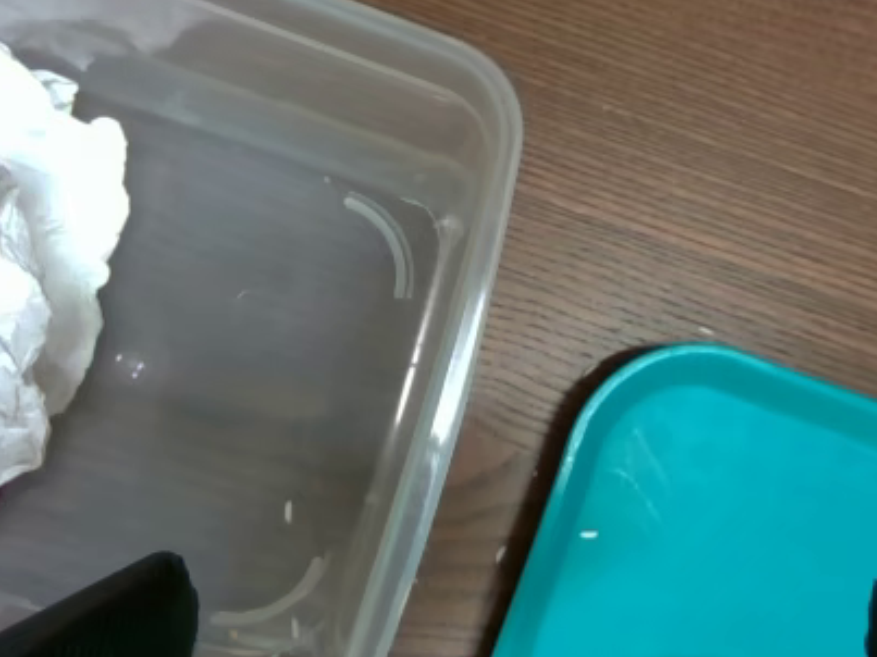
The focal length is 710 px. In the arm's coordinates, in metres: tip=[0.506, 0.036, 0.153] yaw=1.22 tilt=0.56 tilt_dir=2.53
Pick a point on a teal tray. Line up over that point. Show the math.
Teal tray: at (754, 486)
Where the gripper would land: (461, 476)
Gap right in the picture ≈ 0.108 m
Gap up in the picture ≈ -0.004 m
Picture right, in the arm's axes = (cos(yaw), sin(yaw)) = (cos(1.22), sin(1.22)) = (0.344, 0.939)
Picture up, in the arm's axes = (-sin(yaw), cos(yaw)) = (-0.939, 0.344)
Move = gap right × picture right + gap up × picture up = 0.108 × (0.344, 0.939) + (-0.004) × (-0.939, 0.344) = (0.041, 0.100) m
New position = tip + move = (0.506, 0.036) + (0.041, 0.100) = (0.547, 0.136) m
Distance to move = √(0.041² + 0.100²) = 0.108 m
Lined up before moving (within 0.02 m)? 0.108 ≥ 0.02, so no
